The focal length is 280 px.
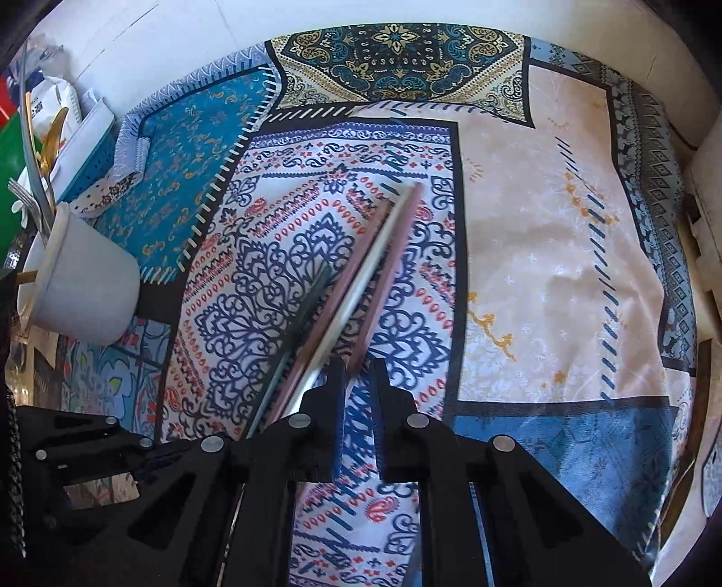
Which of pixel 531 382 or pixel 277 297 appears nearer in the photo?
pixel 531 382

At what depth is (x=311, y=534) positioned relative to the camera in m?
0.108

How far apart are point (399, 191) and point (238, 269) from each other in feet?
0.366

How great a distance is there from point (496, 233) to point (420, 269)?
5.3 cm

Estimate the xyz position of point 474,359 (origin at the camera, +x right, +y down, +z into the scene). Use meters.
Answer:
(0.059, 0.030, 0.124)

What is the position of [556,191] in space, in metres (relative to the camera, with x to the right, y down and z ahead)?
(0.141, -0.074, 0.145)

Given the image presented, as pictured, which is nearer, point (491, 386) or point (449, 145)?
point (491, 386)

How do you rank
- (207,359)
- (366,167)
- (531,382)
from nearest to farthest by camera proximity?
(531,382) → (207,359) → (366,167)

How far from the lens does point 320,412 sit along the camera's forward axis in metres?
0.086

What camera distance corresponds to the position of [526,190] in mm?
149

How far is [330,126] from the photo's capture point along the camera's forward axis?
0.189 meters

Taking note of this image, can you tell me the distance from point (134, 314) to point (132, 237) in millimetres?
84

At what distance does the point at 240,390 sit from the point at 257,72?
302mm

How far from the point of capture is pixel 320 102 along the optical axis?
0.207 m

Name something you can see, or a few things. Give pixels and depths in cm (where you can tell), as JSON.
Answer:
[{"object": "mauve chopstick", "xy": [397, 253], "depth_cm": 14.5}, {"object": "blue basket", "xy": [90, 149]}, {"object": "gold spoon", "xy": [50, 136]}, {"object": "patterned cloth", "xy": [542, 271], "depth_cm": 13.1}, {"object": "white cup", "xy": [86, 280]}]

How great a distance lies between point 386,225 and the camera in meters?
0.154

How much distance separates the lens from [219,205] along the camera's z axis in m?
0.184

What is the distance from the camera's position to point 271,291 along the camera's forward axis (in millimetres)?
154
